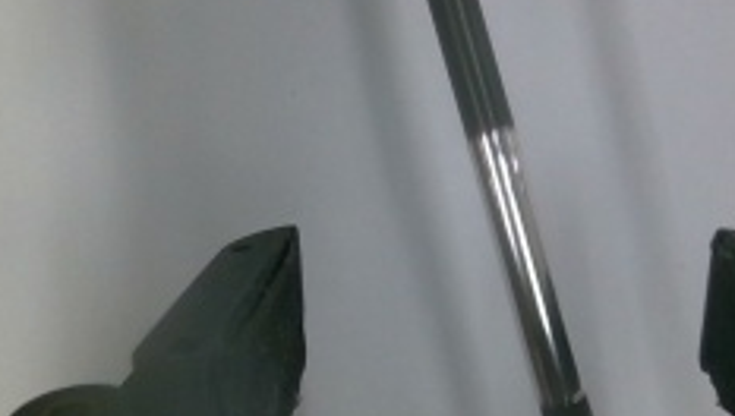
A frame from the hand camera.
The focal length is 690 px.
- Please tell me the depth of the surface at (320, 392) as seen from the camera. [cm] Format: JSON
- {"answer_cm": 15.6}
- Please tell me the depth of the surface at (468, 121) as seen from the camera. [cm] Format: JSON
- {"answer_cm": 15.6}
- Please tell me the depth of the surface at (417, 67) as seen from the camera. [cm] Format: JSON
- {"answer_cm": 16.0}
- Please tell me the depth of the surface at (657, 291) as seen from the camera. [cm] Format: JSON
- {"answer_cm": 14.7}
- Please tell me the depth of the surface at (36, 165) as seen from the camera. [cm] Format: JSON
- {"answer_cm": 17.0}
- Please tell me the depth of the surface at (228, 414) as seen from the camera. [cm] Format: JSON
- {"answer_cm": 7.2}
